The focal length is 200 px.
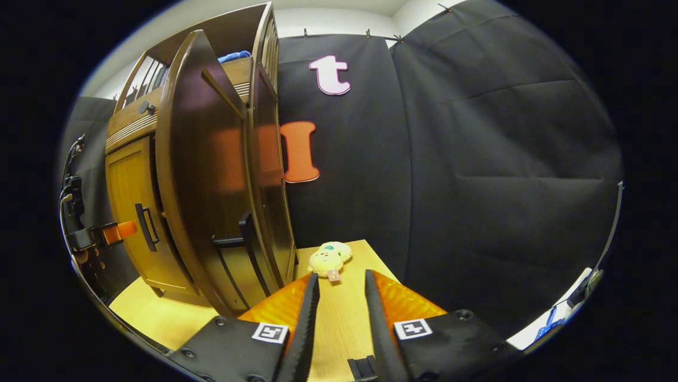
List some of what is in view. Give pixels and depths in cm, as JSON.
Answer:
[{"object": "small yellow plush toy", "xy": [329, 259], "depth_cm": 71.7}]

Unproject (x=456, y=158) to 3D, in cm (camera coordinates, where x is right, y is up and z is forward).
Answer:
(54.0, 17.1, 75.3)

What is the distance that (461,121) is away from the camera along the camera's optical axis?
0.686 m

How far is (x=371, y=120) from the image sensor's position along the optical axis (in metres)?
0.977

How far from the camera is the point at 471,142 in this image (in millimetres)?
660

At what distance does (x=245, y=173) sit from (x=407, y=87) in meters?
1.046

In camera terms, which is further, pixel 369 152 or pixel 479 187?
pixel 369 152

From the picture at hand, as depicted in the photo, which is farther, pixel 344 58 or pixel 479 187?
pixel 344 58

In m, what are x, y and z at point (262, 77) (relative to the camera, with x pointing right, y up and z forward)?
(-0.208, 0.352, 0.408)

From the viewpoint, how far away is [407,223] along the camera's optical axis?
1.086 m

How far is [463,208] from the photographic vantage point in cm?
74.2

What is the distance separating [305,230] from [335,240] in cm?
18.4

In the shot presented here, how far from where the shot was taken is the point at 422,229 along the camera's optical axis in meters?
0.990

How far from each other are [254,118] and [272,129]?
267 mm

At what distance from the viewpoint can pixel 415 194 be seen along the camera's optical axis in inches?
40.14

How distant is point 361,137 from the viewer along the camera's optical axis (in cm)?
98.7

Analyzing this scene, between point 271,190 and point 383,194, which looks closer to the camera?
point 271,190

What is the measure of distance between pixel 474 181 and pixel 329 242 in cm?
72.4
